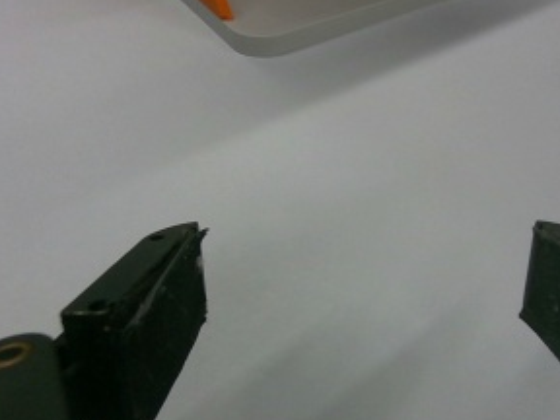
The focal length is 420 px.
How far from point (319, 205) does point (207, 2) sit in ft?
0.514

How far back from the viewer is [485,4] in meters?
0.271

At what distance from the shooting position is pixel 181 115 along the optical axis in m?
0.211

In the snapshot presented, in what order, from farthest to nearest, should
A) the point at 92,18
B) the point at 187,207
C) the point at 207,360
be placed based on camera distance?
the point at 92,18, the point at 187,207, the point at 207,360

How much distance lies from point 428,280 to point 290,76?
136 mm

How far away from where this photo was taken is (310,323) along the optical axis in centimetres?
13.8

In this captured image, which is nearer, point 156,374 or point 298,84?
point 156,374

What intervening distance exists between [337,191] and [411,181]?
32 mm

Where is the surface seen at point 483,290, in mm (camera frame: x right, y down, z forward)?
(71, 28, 139)

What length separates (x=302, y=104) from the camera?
212mm

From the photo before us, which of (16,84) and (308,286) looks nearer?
(308,286)

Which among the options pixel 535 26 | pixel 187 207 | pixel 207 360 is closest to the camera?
pixel 207 360

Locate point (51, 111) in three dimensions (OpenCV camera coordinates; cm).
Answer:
(-10.9, -4.7, 21.8)

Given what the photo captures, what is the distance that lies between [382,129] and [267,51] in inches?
3.35

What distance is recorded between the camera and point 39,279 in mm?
157

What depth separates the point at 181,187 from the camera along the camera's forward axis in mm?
181

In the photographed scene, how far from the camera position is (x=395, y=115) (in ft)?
0.662

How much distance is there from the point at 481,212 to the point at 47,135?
195 mm

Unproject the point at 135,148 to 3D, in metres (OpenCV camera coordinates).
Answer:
(-0.063, -0.027, 0.198)

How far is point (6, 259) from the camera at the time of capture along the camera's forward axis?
0.163 m

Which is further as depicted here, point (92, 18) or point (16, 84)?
point (92, 18)

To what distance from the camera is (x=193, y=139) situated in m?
0.199

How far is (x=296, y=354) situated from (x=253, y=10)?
0.212 meters
